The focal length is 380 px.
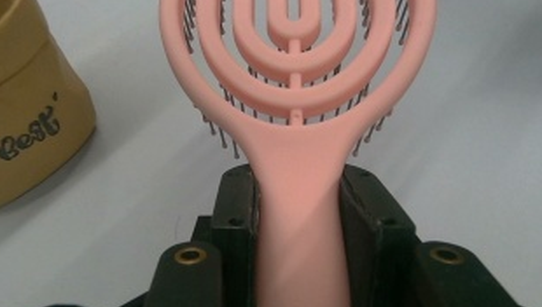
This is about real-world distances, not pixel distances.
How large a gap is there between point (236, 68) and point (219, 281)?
47 millimetres

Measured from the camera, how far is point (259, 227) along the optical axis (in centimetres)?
8.0

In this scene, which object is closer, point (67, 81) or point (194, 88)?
point (194, 88)

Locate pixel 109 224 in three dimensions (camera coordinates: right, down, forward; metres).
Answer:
(-0.074, 0.032, 0.168)

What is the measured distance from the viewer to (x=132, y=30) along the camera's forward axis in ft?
0.800

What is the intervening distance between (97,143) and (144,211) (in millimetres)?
49

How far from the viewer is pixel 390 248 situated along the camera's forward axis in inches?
2.68

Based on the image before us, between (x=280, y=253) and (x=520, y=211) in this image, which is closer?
(x=280, y=253)

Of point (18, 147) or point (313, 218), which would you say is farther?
point (18, 147)

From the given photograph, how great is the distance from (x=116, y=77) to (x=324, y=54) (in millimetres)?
170

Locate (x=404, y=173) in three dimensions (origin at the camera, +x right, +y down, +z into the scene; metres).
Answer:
(0.066, 0.010, 0.191)

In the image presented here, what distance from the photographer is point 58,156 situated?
17.2 cm

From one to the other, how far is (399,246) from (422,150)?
0.471 ft

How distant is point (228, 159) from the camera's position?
0.191 m

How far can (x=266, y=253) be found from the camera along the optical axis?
0.078 meters

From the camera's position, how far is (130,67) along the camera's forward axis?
0.225 meters

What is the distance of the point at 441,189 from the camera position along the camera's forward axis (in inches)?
7.36

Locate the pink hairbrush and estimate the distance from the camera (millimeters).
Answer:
(299, 70), 86 millimeters
